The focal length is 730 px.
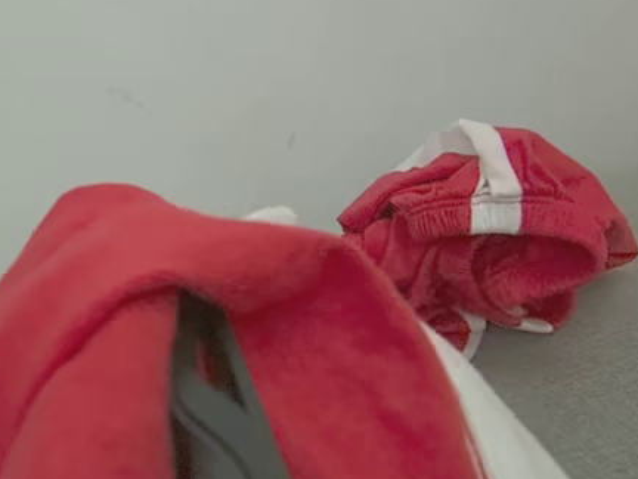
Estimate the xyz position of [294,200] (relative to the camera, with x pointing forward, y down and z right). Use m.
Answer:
(0.743, -0.039, -0.027)

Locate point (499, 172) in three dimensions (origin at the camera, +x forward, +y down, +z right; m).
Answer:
(0.310, -0.028, 0.071)

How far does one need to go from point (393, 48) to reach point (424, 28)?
3.4 centimetres

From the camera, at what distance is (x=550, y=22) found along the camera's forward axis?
0.76 m

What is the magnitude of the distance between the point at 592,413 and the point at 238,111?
0.45m

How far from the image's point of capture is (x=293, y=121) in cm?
71.0

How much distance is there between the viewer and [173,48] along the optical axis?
63.9 centimetres

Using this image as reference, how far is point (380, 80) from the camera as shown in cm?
72.3

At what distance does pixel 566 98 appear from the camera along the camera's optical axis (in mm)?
803

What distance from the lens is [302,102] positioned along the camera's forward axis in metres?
0.70

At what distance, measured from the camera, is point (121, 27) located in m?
0.61

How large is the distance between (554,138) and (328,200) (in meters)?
0.25

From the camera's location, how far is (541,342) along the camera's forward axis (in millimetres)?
377

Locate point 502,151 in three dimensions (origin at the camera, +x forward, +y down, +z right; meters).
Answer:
(0.316, -0.037, 0.074)

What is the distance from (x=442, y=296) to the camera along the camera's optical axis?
35.8 centimetres
